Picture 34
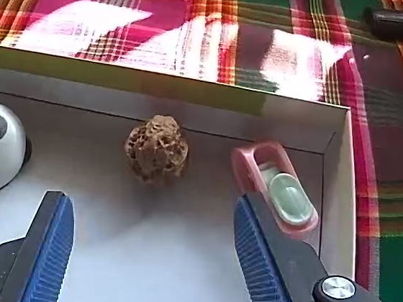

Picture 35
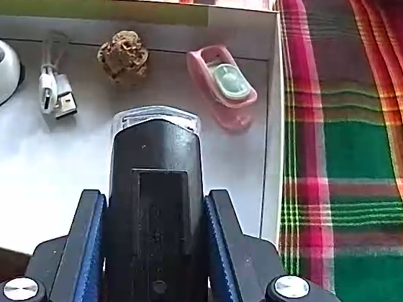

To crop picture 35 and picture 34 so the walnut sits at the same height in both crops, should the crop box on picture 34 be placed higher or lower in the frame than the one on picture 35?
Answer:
Lower.
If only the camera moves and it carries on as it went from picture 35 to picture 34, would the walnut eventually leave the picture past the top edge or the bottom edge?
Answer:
The bottom edge.
